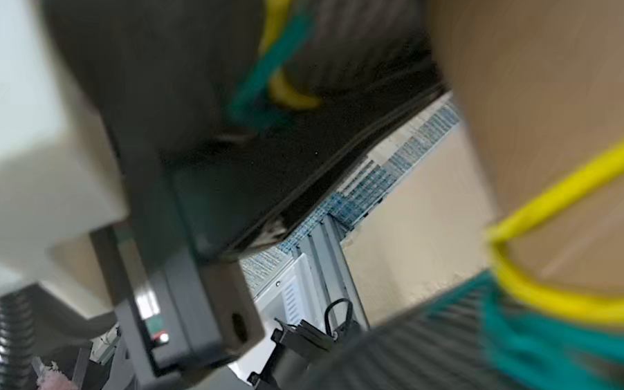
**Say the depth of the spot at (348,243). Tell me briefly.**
Relative to the camera, the spot at (348,243) sits at a depth of 0.734 metres.

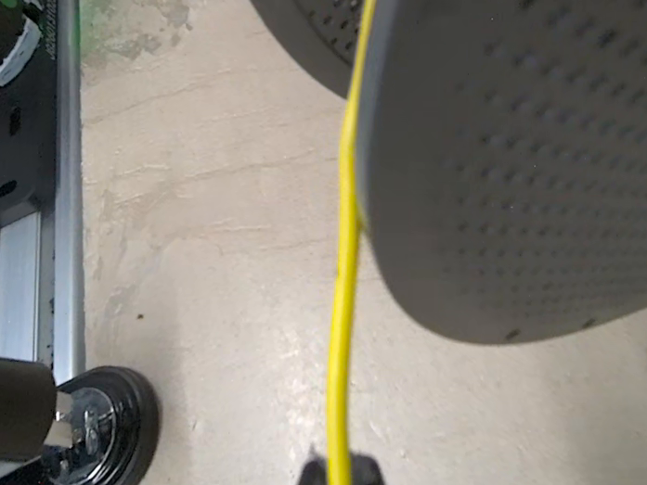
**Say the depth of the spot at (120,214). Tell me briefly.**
Relative to the camera, the spot at (120,214) sits at a depth of 0.263 metres.

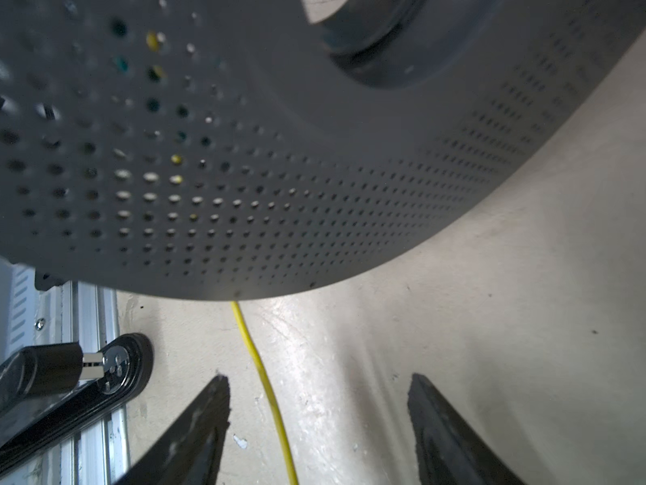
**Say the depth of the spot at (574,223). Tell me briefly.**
Relative to the camera, the spot at (574,223) sits at a depth of 0.131 metres.

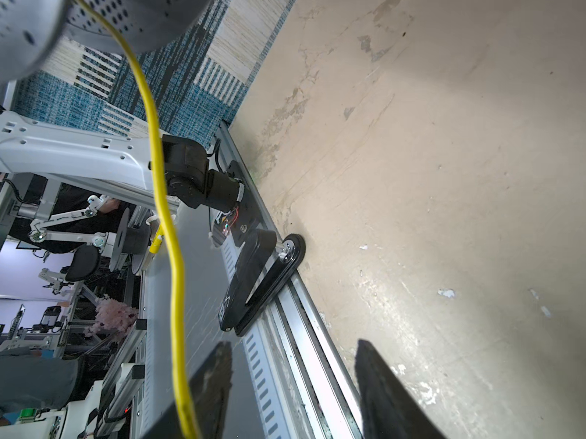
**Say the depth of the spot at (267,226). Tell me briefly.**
Relative to the camera, the spot at (267,226) sits at a depth of 0.378 metres.

